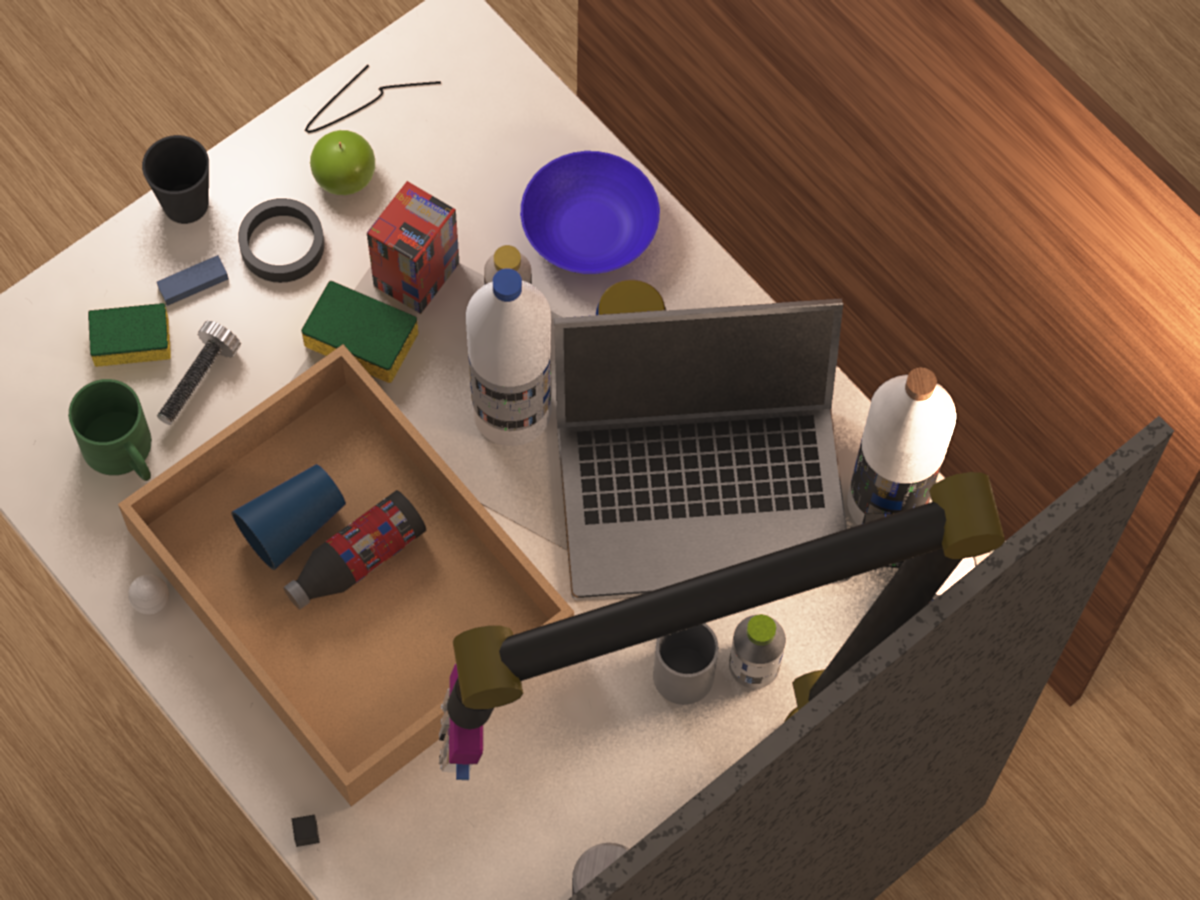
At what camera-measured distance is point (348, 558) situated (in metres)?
2.907

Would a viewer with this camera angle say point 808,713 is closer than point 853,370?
Yes

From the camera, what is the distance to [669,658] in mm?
2924

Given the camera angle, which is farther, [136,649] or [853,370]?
[853,370]

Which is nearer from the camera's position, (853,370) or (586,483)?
(586,483)

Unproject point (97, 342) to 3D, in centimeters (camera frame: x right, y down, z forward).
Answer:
(-55.7, -11.9, 303.2)

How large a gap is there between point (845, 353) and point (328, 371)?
0.845 m

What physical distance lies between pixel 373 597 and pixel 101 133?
1.349 m

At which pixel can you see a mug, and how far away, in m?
(686,664), 2.921 m

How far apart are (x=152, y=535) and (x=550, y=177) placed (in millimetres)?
625

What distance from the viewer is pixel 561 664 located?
238.4 cm

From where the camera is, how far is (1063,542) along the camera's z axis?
256.6 centimetres

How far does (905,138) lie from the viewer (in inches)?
119.48

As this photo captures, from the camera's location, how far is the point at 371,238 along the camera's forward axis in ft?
9.801

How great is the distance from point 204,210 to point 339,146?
175 mm

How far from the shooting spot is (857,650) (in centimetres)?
260.5

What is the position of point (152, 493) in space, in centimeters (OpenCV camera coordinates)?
(-47.8, 4.6, 292.2)

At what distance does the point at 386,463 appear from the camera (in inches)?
118.48
